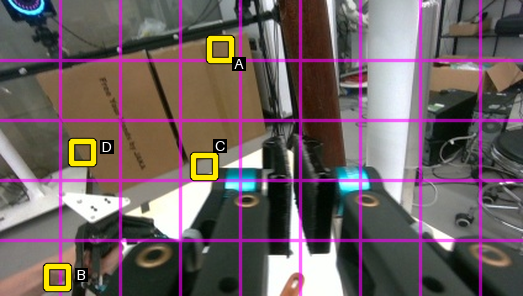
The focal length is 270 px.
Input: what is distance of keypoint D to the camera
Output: 1.84 metres
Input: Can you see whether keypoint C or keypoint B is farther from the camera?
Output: keypoint C
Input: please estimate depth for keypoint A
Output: 2.04 metres
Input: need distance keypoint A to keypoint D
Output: 1.23 metres
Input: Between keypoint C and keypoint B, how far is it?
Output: 1.71 metres
